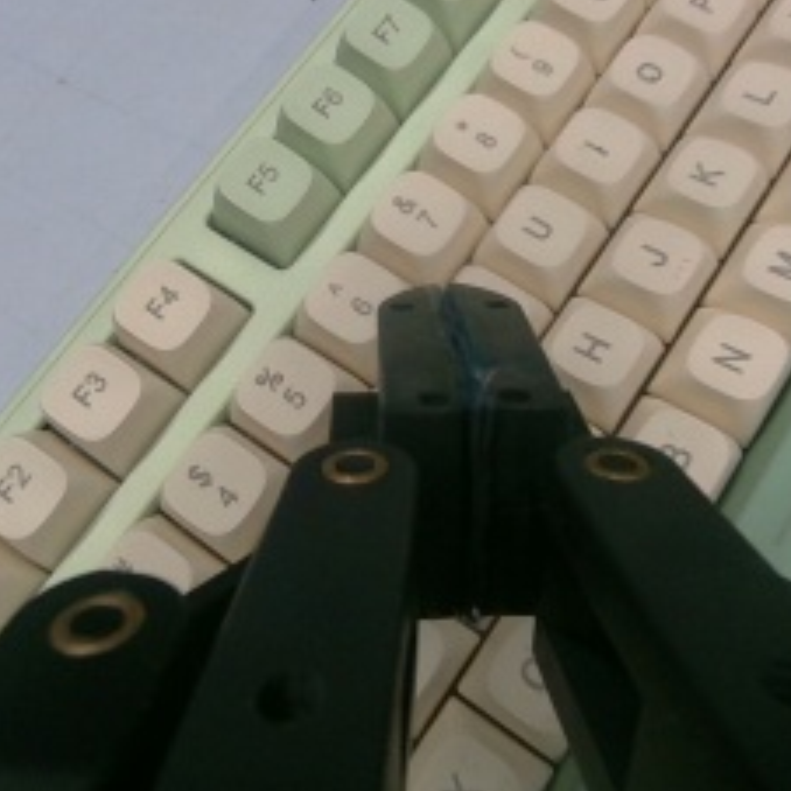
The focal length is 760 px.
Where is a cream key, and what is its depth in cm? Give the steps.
Location: (607, 351)
Opposite edges: (551, 330), (635, 387)
Apparent span = √((635 - 551)² + (387 - 330)²) = 102 px
Actual span ≈ 1.6 cm
Distance = focal length × actual span / apparent span = 760 × 1.6 / 102 = 11.9 cm
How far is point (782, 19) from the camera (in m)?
0.138
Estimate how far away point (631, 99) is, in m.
0.136
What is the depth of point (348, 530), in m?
0.069
